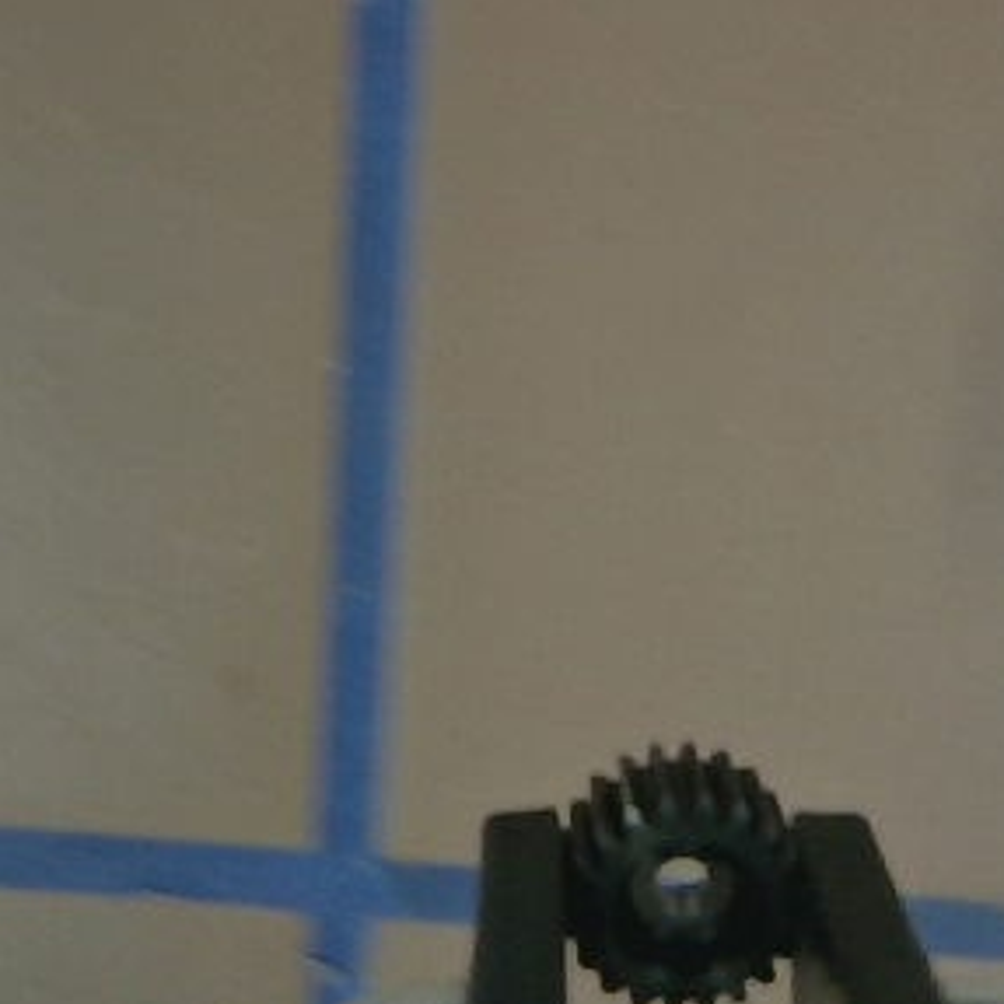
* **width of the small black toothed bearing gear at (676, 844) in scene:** 19mm
